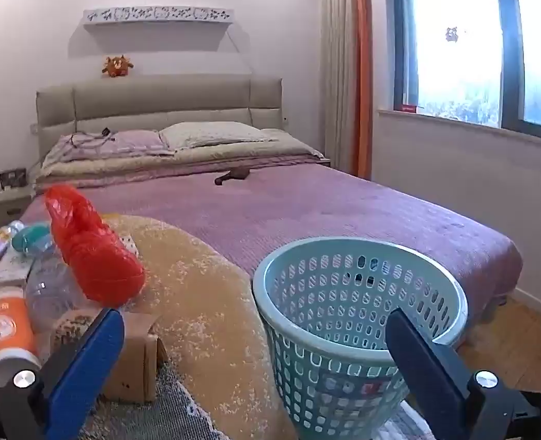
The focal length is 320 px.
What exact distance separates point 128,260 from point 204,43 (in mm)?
2480

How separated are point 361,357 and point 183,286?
191mm

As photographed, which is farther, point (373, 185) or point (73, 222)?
point (373, 185)

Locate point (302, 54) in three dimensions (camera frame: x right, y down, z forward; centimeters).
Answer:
(30.3, -151.2, 263.2)

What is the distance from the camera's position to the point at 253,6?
90.14 inches

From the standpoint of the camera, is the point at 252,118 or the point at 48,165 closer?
the point at 48,165

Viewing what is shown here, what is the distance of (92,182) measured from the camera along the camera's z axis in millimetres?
1422

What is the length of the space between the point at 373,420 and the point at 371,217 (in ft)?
2.798

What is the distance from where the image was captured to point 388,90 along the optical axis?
2.181 metres

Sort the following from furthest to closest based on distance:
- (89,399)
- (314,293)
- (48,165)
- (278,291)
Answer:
(48,165), (314,293), (278,291), (89,399)

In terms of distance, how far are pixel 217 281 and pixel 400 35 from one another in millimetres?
2501

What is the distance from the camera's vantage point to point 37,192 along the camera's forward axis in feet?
4.353

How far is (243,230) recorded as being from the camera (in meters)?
0.963

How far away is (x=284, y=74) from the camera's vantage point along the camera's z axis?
8.608ft

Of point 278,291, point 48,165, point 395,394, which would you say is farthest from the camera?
point 48,165

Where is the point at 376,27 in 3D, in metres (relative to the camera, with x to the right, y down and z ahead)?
(0.848, -1.516, 2.087)

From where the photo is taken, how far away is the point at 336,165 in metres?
2.672

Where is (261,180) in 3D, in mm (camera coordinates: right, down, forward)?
(-46, -201, 1603)

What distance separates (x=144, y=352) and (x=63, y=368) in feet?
0.426

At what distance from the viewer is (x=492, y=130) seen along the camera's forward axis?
4.808 feet

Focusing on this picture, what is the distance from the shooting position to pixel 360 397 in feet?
0.961

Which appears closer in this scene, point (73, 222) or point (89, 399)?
point (89, 399)

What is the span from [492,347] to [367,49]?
2202 millimetres
